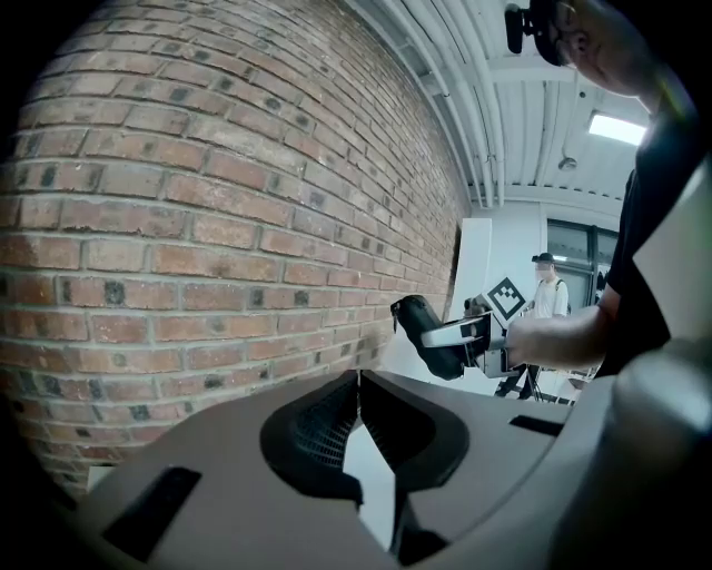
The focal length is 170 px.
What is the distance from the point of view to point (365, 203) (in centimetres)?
49.6

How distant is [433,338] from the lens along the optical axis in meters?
0.230

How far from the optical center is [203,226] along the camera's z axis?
0.716 feet

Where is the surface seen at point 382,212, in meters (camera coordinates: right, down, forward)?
(0.095, -0.260, 0.565)

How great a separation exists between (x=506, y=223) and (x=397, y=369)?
2776 millimetres

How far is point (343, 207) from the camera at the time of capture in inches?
17.14

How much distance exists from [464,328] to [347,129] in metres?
0.580

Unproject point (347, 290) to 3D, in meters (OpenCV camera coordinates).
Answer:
(-0.023, 0.015, 0.500)

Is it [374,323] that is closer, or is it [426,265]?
[374,323]

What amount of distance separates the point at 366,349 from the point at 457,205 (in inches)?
64.72

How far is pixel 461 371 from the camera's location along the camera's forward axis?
9.22 inches

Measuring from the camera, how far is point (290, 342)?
38.4 centimetres

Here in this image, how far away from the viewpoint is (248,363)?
31.0 cm

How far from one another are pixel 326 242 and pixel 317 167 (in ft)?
0.616

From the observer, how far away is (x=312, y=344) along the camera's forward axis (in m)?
0.433

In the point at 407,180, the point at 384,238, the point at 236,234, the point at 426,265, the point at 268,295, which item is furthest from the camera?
the point at 426,265

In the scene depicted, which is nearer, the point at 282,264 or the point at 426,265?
the point at 282,264

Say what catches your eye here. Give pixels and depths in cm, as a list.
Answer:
- mouse (415, 316): 26.4 cm
